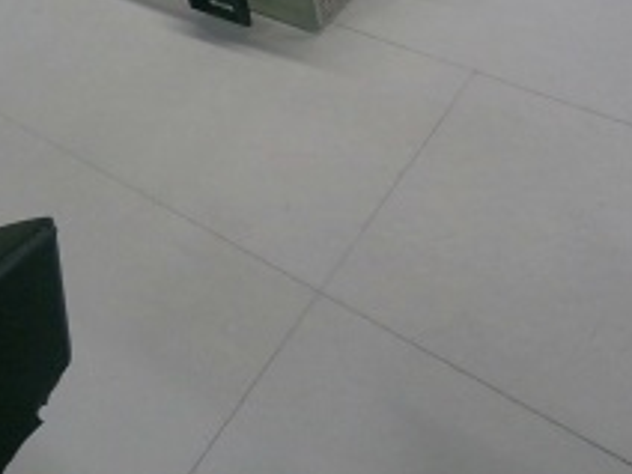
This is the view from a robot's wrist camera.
The camera is separated from the spot at pixel (472, 105) by 20.7 centimetres.
The estimated distance from the spot at pixel (469, 266) to the spot at pixel (520, 245) is 1.6 centimetres.
In this photo, of the spot at pixel (520, 245) and the spot at pixel (245, 111), the one closer to the camera is the spot at pixel (520, 245).
The spot at pixel (585, 347) appears at a camera distance of 16.3 centimetres.
Between the spot at pixel (555, 392) and the spot at pixel (10, 10), the lens is nearest to the spot at pixel (555, 392).
